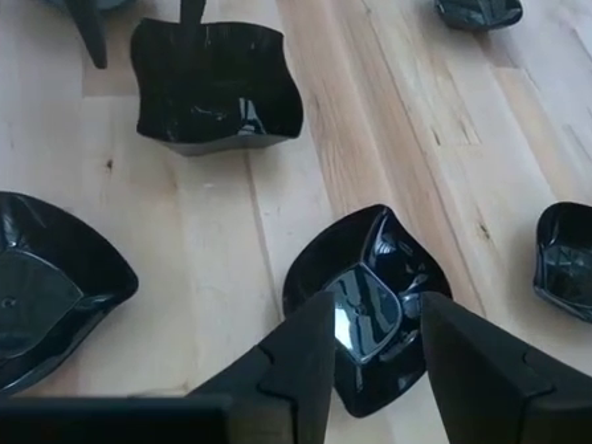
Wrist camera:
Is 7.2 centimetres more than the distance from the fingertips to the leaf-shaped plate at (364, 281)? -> No.
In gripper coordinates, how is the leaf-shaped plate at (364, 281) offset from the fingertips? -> Right 0.3 centimetres / down 4.5 centimetres / forward 10.4 centimetres.
